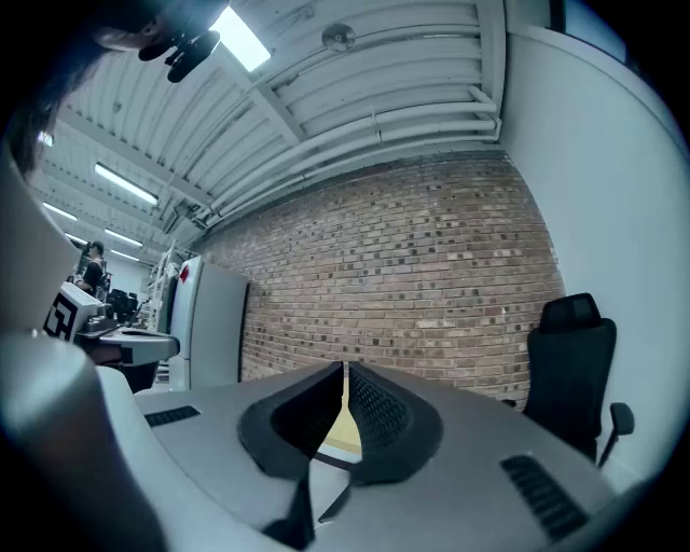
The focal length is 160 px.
**Question:** From the spot at 239,215, how far is the spot at 231,376? (Unit: cm)
**Answer:** 223.2

**Question:** Using depth, how far is the spot at 480,263 from the spot at 367,370? (Unit: cm)
**Answer:** 114.6

**Question:** what depth is the spot at 401,221 at
(Unit: cm)
**Answer:** 113.4

**Question:** Which one is less deep in the scene, the spot at 239,215 or the spot at 263,323?
**Answer:** spot at 263,323

**Question:** the depth at the spot at 480,263? (Unit: cm)
**Answer:** 85.5

**Question:** How long would a straight line from the spot at 222,368 to the spot at 263,323 be? (Unit: cm)
**Answer:** 58.7

**Question:** Can you tell how far the spot at 222,368 is from the camera? (Unit: cm)
**Answer:** 119.2

